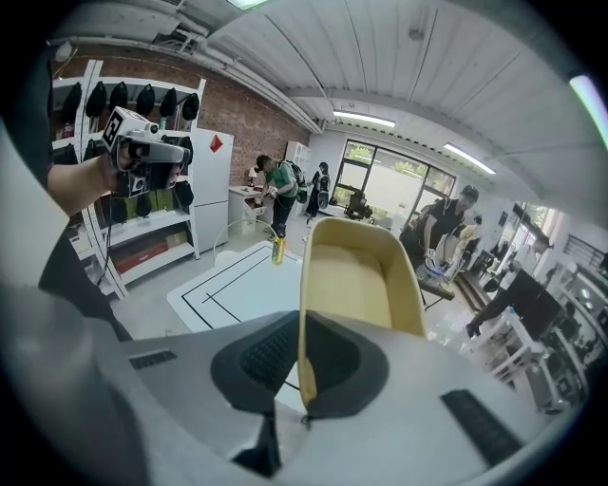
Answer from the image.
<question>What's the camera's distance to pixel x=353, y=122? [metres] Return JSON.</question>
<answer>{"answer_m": 3.08}</answer>
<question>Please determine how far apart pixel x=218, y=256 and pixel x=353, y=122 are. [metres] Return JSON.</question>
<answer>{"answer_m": 4.35}</answer>
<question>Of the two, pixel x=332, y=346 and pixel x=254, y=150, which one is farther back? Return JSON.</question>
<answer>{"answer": "pixel x=254, y=150"}</answer>
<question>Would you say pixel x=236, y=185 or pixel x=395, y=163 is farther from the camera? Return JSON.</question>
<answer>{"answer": "pixel x=395, y=163"}</answer>
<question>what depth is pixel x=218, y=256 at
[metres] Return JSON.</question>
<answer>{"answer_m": 1.06}</answer>
